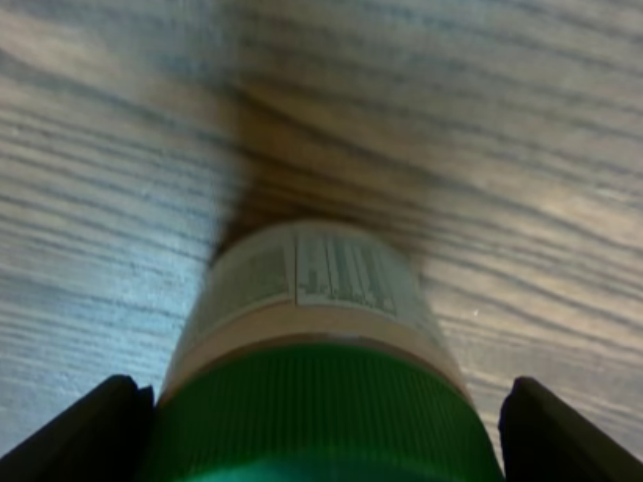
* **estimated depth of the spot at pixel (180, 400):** 0.083 metres
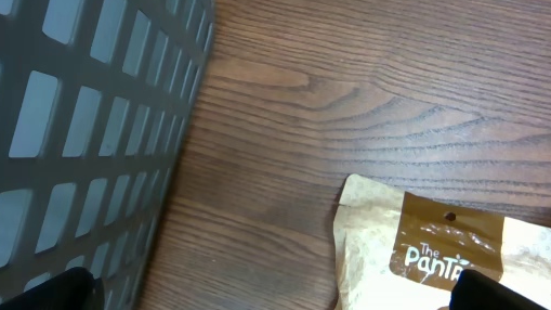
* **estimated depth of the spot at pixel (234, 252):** 0.284 metres
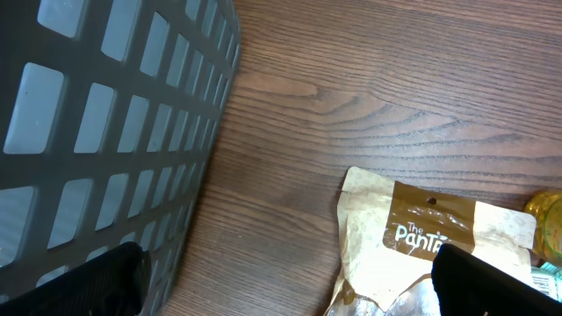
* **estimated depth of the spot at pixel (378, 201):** 0.250 metres
